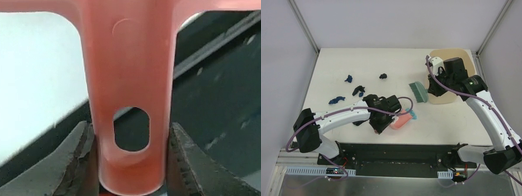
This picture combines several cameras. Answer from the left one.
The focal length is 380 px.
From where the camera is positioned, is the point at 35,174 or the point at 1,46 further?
the point at 1,46

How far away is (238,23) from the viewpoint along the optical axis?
0.752 feet

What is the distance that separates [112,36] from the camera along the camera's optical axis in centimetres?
10.4

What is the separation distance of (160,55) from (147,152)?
3.8 cm

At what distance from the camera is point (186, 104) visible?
276mm

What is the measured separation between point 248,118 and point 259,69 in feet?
0.156

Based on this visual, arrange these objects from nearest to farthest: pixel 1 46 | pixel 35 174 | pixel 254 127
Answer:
pixel 35 174, pixel 1 46, pixel 254 127

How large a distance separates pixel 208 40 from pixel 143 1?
148mm

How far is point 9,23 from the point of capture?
22.8 cm

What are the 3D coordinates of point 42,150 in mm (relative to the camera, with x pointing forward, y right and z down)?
(319, -73, 43)

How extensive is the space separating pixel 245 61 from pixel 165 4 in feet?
0.536

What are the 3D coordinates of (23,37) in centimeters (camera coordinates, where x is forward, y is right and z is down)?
(23.6, -6.6, -3.8)

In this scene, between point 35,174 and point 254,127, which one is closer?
point 35,174

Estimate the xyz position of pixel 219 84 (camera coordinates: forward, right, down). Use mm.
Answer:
(262, 62, -9)

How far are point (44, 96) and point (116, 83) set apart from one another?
170 millimetres

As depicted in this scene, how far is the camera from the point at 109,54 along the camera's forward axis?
107mm

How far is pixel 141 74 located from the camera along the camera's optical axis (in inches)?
4.34

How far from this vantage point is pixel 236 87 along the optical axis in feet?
0.865

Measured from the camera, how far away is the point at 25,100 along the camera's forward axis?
27.6cm

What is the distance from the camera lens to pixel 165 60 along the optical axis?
10.7cm

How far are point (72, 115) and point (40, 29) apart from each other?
8.0cm

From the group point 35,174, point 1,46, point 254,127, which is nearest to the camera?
point 35,174
